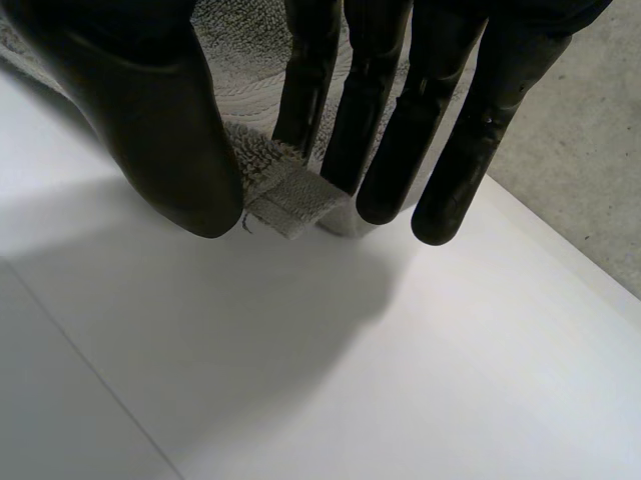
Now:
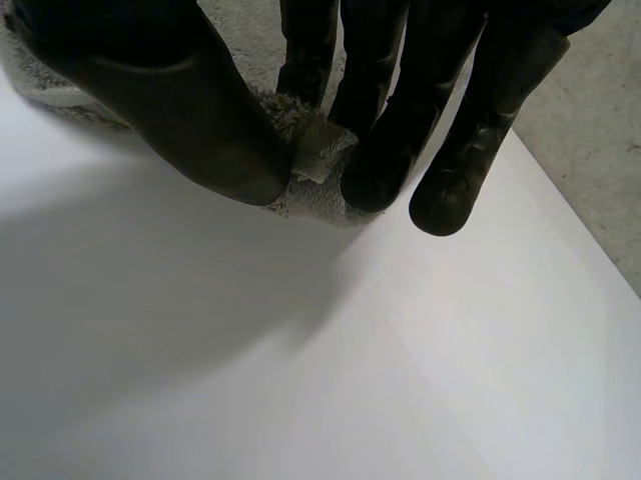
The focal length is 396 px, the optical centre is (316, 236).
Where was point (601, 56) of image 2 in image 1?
[593, 101]
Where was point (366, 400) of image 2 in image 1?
out of view
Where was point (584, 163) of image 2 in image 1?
[607, 219]
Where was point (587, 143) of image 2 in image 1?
[604, 197]
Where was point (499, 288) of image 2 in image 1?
out of view
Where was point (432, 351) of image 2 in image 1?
out of view
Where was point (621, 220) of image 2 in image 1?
out of view
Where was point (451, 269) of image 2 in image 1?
out of view
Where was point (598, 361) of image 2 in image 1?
out of view
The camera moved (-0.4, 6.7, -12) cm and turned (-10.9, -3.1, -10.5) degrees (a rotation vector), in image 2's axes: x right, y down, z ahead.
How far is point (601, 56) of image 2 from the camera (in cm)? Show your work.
Same point in image 1: (593, 101)
Lens distortion: small
Without the rotation = (593, 101) rotated by (10.9, 3.1, 10.5) degrees = (680, 66)
Disparity in x = 680 - 601 = 79 px
Pixels from centre = 680 - 316 = 364 px
Depth = (focal length * move right - pixels from centre * move ahead) / disparity = (396 * (-0.4) - 364 * (-12)) / 79 = (-158.4 - (-4368)) / 79 = 4209.6 / 79 = 53.3 cm
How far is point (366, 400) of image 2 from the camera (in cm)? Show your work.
Same point in image 1: out of view, so can't triangulate
Depth by eye ~ 16.2 cm
